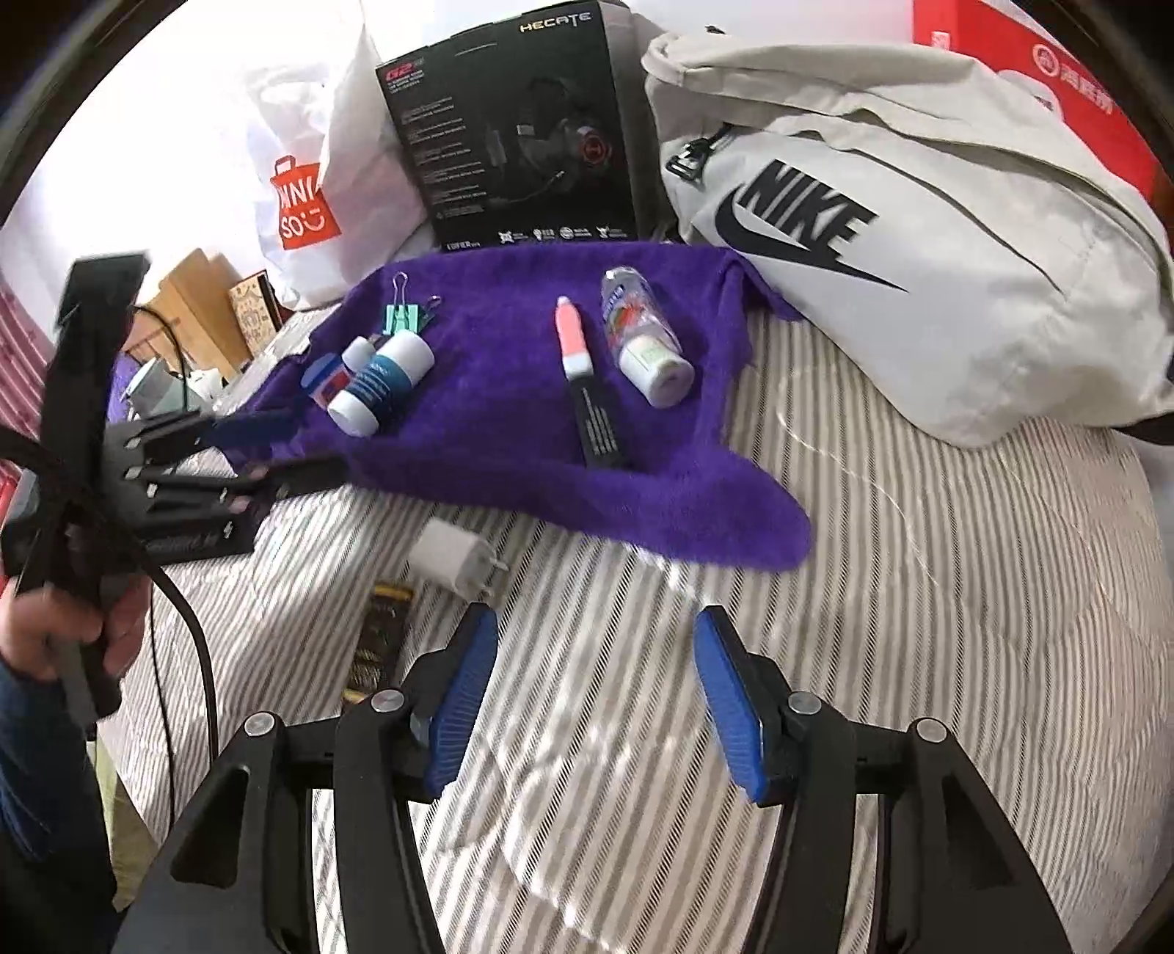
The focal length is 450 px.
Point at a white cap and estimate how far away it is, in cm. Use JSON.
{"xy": [643, 344], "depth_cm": 22.8}
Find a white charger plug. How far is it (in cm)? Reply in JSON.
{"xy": [454, 558], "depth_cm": 18.8}
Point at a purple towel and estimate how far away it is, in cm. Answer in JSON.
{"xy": [514, 412], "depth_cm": 25.5}
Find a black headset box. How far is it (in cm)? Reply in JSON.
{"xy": [514, 125], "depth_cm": 27.0}
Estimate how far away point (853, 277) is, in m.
0.186
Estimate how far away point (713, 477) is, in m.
0.168
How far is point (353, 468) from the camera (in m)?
0.236
